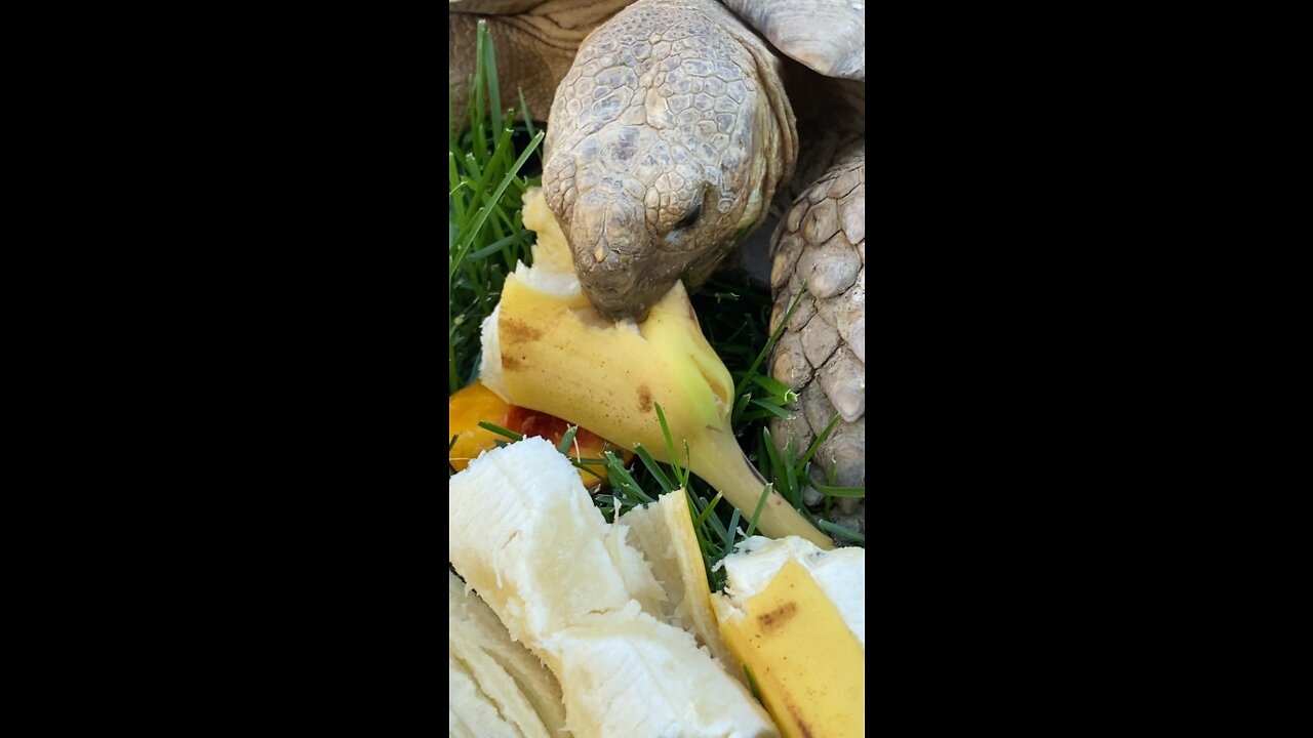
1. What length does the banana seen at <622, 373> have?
110 mm.
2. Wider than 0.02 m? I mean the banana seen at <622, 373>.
Yep.
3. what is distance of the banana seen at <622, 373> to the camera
396 mm.
